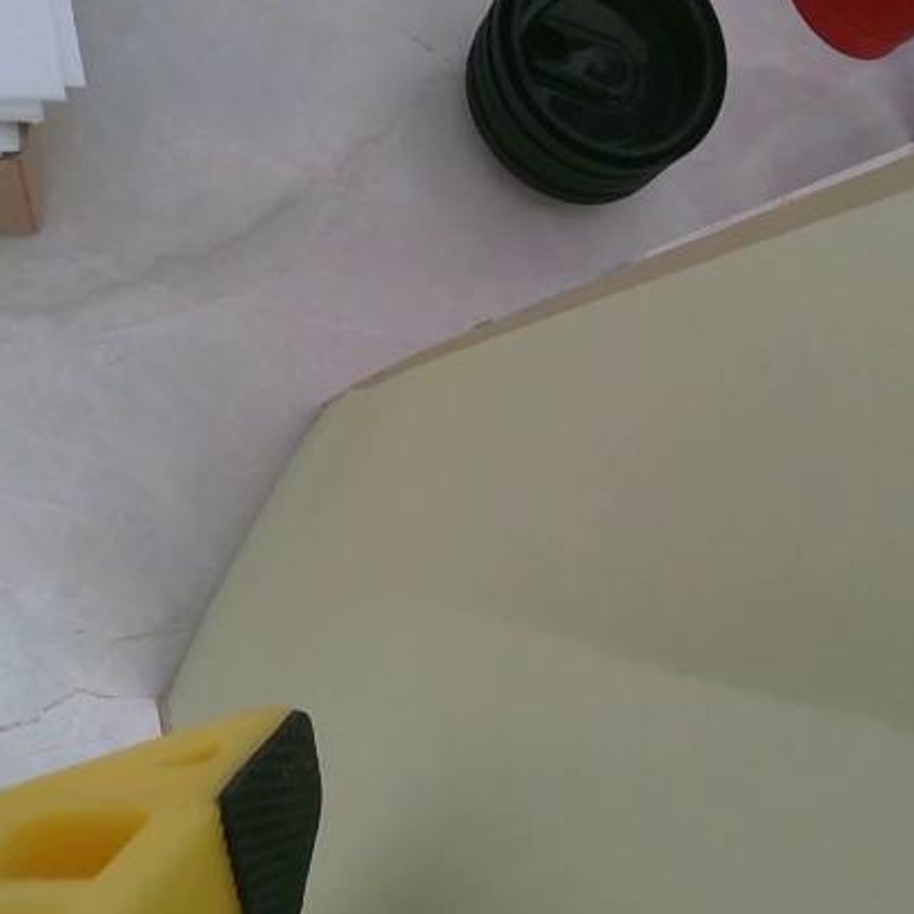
(1) Tell me the end-effector-frame translation to the separate black plastic lid seen at (596, 79).
Solution: right 17 mm / up 45 mm / forward 280 mm
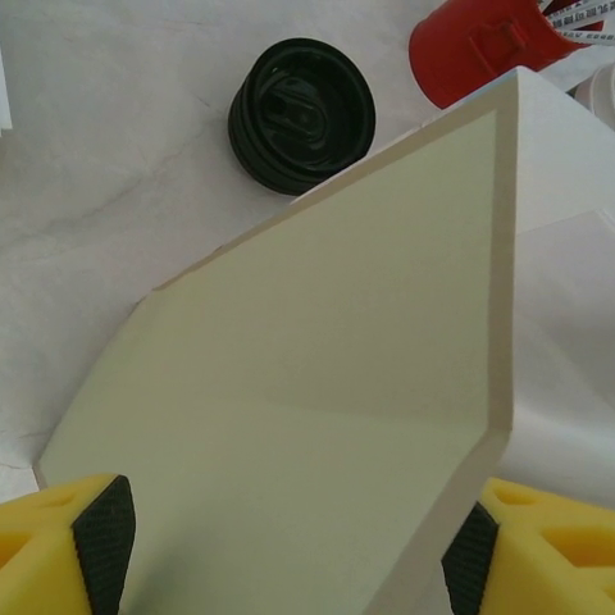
(2) Tell me the end-effector-frame translation to the separate black plastic lid seen at (303, 114).
Solution: right 15 mm / up 42 mm / forward 286 mm
